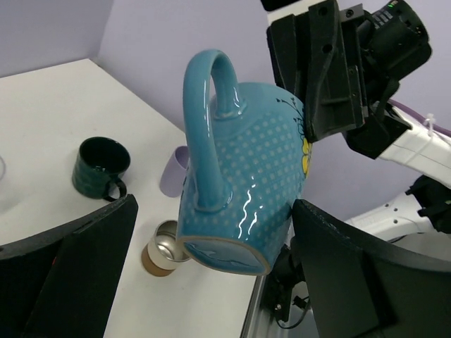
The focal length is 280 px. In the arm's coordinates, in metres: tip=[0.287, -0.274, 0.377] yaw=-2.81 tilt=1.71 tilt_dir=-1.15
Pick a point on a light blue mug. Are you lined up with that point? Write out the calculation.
Light blue mug: at (249, 147)
Spot straight below the gripper: (213, 203)
Gap right in the picture ≈ 0.004 m
Gap up in the picture ≈ 0.017 m
Picture right, in the arm's axes = (cos(yaw), sin(yaw)) = (cos(-2.81), sin(-2.81)) = (-0.946, -0.326)
Picture up, in the arm's axes = (-sin(yaw), cos(yaw)) = (0.326, -0.946)
Move = gap right × picture right + gap up × picture up = 0.004 × (-0.946, -0.326) + 0.017 × (0.326, -0.946) = (0.002, -0.017) m
Goal = tip + move = (0.287, -0.274) + (0.002, -0.017) = (0.289, -0.291) m
Length of the move = √(0.002² + (-0.017)²) = 0.017 m
Lined up (within 0.02 m)? 0.017 < 0.02, so yes
